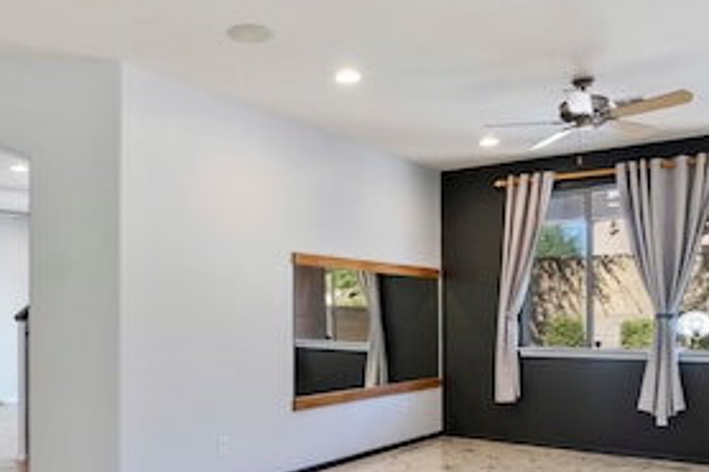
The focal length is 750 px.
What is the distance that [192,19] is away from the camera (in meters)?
3.61

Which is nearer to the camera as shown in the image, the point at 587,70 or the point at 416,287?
the point at 587,70

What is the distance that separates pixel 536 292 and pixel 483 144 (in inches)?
62.8

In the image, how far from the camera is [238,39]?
12.8 feet

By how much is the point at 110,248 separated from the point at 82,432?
103cm

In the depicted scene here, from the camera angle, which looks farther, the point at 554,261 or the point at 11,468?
the point at 554,261

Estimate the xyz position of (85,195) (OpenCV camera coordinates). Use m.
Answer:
(-1.51, -0.22, 4.07)

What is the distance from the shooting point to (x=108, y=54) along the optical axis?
4.05 metres

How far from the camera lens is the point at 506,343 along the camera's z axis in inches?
273

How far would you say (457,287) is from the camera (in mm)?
7363

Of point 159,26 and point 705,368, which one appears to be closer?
point 159,26

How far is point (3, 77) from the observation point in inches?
161

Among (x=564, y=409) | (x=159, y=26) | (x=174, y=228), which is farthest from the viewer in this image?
(x=564, y=409)

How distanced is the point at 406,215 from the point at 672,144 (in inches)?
86.8

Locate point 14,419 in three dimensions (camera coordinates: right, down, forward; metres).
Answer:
(-3.98, 2.14, 8.19)

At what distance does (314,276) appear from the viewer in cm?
564

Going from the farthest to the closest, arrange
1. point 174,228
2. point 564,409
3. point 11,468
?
point 564,409
point 11,468
point 174,228

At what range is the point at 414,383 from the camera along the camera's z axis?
6.88m

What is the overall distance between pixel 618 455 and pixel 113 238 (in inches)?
183

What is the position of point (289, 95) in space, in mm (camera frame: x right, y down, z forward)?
(-442, -893, 4927)

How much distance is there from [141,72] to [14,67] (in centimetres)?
70

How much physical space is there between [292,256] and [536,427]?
3.00 m

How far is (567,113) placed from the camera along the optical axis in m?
4.69
